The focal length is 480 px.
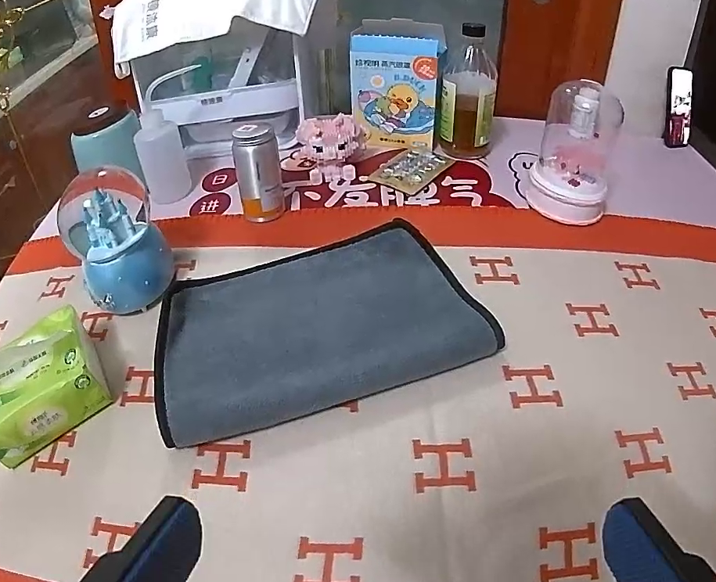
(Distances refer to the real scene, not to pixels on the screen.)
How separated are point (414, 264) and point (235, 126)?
1.262ft

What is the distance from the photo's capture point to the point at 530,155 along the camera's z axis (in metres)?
0.693

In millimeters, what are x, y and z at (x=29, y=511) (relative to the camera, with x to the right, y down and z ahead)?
(-296, 177, 319)

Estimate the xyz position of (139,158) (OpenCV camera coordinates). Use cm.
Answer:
(-29.2, -18.6, 58.6)

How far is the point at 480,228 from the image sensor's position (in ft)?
1.812

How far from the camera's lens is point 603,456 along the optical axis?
1.109 ft

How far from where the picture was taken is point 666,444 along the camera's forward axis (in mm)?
339

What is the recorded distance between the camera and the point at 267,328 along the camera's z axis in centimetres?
43.8

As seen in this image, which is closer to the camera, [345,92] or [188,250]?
[188,250]

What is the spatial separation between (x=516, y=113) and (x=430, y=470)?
2.306 feet

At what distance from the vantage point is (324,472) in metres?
0.345

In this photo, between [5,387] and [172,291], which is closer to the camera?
[5,387]

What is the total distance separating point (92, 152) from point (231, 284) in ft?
1.018

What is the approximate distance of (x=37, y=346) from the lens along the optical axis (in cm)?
36.9

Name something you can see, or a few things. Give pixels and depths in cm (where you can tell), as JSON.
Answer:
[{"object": "green tissue pack", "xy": [37, 384], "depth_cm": 34.3}, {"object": "snow globe", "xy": [119, 251], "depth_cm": 43.5}, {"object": "towel", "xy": [314, 337], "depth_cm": 42.5}, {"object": "orange-and-cream cloth", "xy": [557, 321], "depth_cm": 44.5}, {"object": "glass dome", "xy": [581, 149]}]

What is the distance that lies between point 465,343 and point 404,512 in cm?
15.3

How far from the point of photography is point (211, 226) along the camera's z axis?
578 mm

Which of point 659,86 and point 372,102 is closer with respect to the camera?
point 372,102
